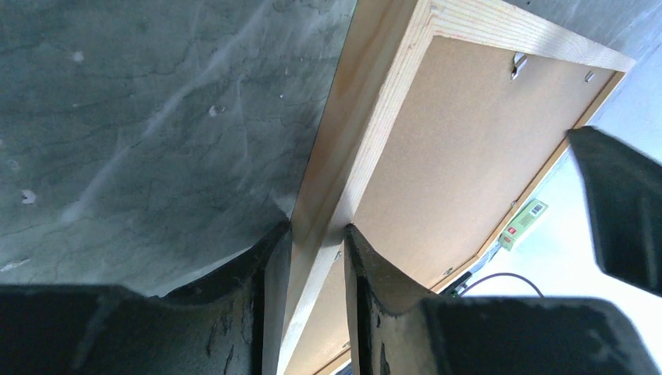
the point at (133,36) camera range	6.9cm.
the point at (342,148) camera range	11.8cm.
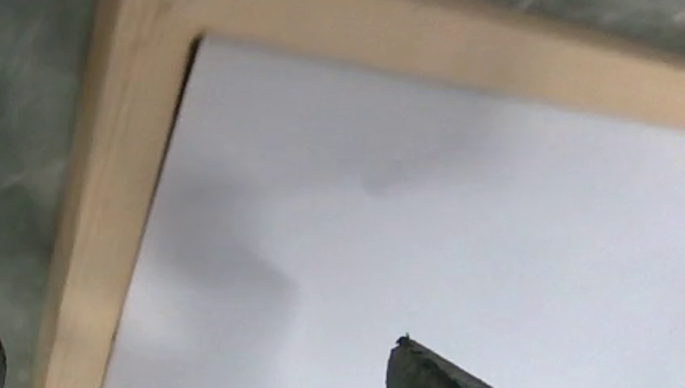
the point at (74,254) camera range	15.9cm.
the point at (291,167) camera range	17.7cm.
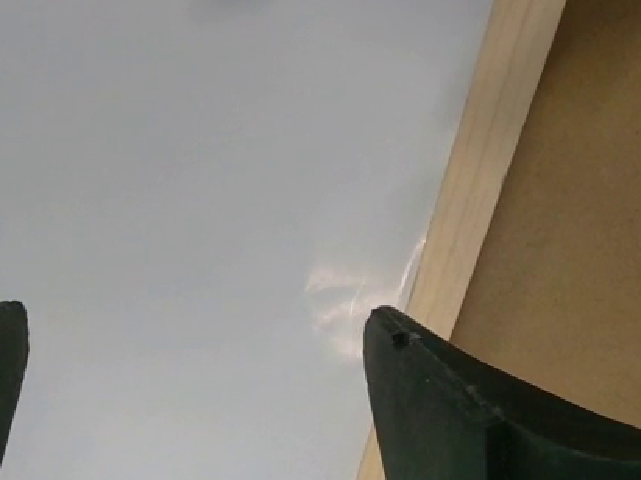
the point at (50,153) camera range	26.3cm.
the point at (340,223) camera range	23.5cm.
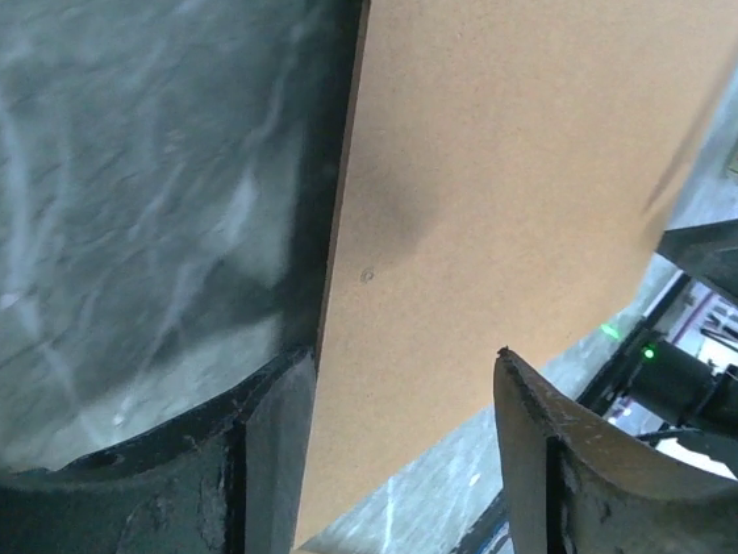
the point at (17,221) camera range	10.4cm.
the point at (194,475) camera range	7.4cm.
